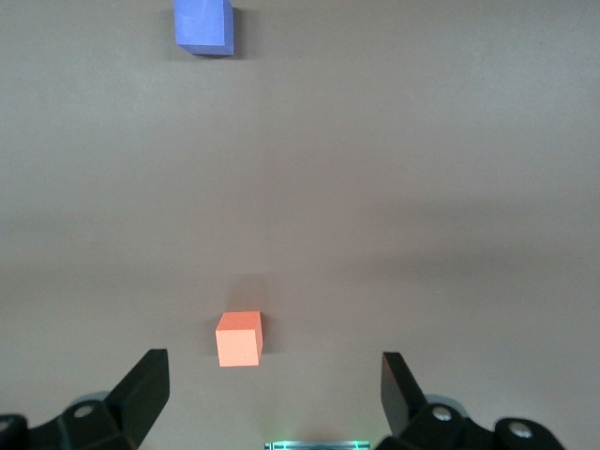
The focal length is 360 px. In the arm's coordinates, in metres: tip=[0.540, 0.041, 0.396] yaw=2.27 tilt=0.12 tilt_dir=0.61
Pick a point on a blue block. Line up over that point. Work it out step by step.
Blue block: at (202, 21)
Going straight down, the gripper lands at: (295, 203)
Offset right in the picture ≈ -0.108 m
Offset up in the picture ≈ 0.236 m
Picture right, in the arm's axes = (cos(yaw), sin(yaw)) = (cos(2.27), sin(2.27)) = (-0.644, 0.765)
Picture up, in the arm's axes = (-sin(yaw), cos(yaw)) = (-0.765, -0.644)
Move = offset right × picture right + offset up × picture up = -0.108 × (-0.644, 0.765) + 0.236 × (-0.765, -0.644) = (-0.111, -0.235) m
Goal = tip + move = (0.540, 0.041) + (-0.111, -0.235) = (0.429, -0.194) m
Distance to move = √((-0.111)² + (-0.235)²) = 0.260 m
Lined up to begin with (within 0.02 m)? 0.260 ≥ 0.02, so no
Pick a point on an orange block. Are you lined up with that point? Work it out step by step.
Orange block: at (238, 332)
Going straight down, the gripper lands at: (295, 203)
Offset right in the picture ≈ -0.087 m
Offset up in the picture ≈ -0.188 m
Picture right, in the arm's axes = (cos(yaw), sin(yaw)) = (cos(2.27), sin(2.27)) = (-0.644, 0.765)
Picture up, in the arm's axes = (-sin(yaw), cos(yaw)) = (-0.765, -0.644)
Move = offset right × picture right + offset up × picture up = -0.087 × (-0.644, 0.765) + (-0.188) × (-0.765, -0.644) = (0.200, 0.055) m
Goal = tip + move = (0.540, 0.041) + (0.200, 0.055) = (0.740, 0.096) m
Distance to move = √(0.200² + 0.055²) = 0.207 m
Lined up (within 0.02 m)? 0.207 ≥ 0.02, so no
